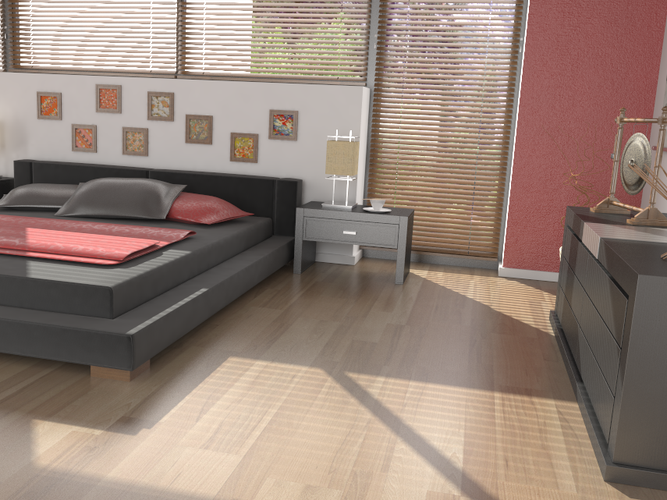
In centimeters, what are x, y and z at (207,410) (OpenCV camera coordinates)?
(-42, 54, 231)

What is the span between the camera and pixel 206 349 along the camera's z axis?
9.51ft

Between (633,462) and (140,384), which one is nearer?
(633,462)

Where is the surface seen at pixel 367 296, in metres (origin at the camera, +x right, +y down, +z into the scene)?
(0.19, 0.26, 3.93)

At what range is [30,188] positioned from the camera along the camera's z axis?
173 inches

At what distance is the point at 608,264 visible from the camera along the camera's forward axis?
2334mm

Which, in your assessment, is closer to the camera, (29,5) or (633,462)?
(633,462)

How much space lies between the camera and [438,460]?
2069 millimetres

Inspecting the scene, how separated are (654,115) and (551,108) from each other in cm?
60

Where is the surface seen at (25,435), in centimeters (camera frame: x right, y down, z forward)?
(-93, 56, 206)

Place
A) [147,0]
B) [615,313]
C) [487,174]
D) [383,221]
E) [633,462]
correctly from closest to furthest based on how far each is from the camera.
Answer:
[633,462] < [615,313] < [383,221] < [487,174] < [147,0]

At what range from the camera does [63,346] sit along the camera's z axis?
8.23 feet

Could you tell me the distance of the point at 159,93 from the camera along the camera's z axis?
4.84 m

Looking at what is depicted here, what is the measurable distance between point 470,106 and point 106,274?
2.84 meters

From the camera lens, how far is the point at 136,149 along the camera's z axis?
16.3 feet

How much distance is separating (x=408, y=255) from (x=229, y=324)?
1.56m

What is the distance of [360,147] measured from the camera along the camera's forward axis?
15.4 ft

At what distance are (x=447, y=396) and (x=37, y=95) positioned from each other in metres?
3.97

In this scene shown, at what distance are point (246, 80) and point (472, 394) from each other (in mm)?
3169

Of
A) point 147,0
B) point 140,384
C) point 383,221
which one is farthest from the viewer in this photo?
point 147,0

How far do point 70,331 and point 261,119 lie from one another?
2573 millimetres

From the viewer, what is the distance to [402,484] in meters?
1.92
